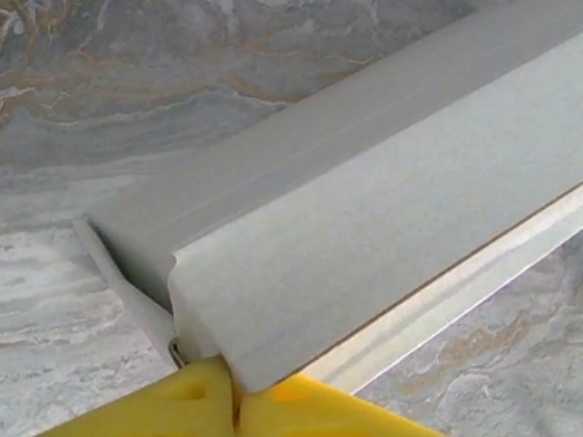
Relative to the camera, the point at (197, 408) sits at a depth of 76 mm.
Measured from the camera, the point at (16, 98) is 196 mm away.
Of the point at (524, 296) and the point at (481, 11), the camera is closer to the point at (481, 11).
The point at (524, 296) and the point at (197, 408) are 271 mm apart.
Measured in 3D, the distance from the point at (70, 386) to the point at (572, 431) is 264 mm.
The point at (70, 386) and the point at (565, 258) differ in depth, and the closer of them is the point at (70, 386).
